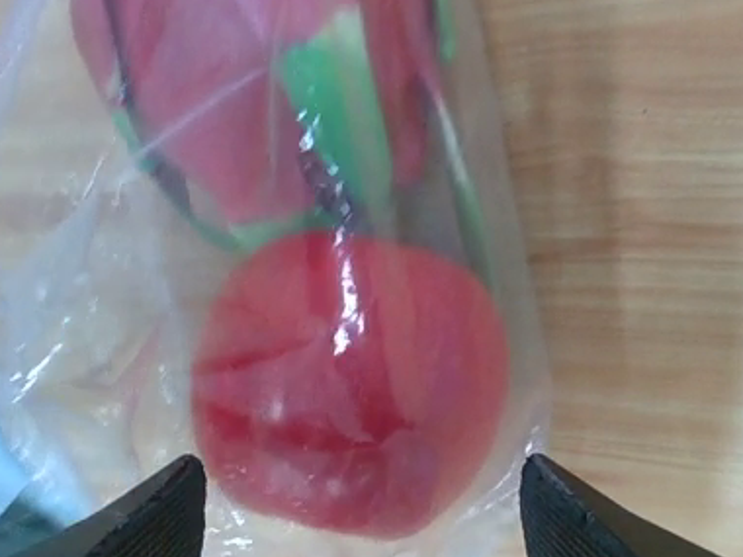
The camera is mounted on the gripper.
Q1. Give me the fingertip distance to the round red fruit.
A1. Approximately 0.035 metres.

